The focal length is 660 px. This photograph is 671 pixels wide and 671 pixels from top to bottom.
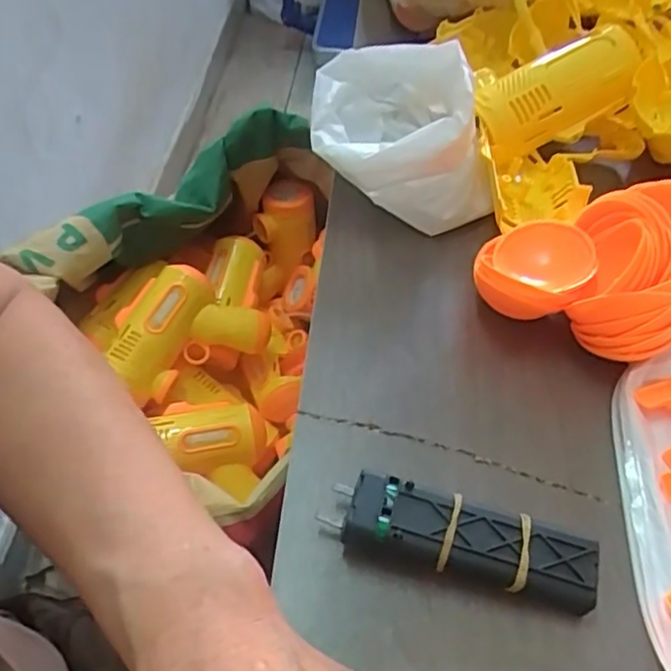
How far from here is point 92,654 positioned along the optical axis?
381 millimetres

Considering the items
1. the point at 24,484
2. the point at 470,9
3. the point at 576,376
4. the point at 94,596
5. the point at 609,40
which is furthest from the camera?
the point at 470,9

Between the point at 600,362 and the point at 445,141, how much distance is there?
0.158 m

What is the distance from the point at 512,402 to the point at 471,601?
0.354 ft

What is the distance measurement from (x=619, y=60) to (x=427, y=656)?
399mm

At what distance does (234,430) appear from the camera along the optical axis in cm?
57.8

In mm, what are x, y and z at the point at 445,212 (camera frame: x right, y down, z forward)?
(70, -78, 415)

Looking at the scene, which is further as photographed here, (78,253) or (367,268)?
(78,253)

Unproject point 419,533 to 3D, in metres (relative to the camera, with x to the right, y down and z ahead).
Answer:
(0.036, 0.084, 0.280)

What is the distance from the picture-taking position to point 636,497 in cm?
31.3

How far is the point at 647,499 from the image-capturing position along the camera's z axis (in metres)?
0.311

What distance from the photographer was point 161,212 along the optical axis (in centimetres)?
63.4

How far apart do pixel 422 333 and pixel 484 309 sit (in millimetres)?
44

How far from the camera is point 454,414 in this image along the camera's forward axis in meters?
0.342

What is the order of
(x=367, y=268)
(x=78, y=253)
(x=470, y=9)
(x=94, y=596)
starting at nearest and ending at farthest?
(x=94, y=596)
(x=367, y=268)
(x=470, y=9)
(x=78, y=253)

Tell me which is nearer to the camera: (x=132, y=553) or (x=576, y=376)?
(x=132, y=553)

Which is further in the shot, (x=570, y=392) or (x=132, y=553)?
(x=570, y=392)

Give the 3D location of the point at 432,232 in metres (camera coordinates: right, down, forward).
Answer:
(0.063, -0.067, 0.424)

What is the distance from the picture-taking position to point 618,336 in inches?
13.23

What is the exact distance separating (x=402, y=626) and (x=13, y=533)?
2.607 feet

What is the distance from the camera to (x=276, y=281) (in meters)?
0.786

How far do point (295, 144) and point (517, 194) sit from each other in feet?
0.960

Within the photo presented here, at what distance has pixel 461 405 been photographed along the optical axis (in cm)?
34.6
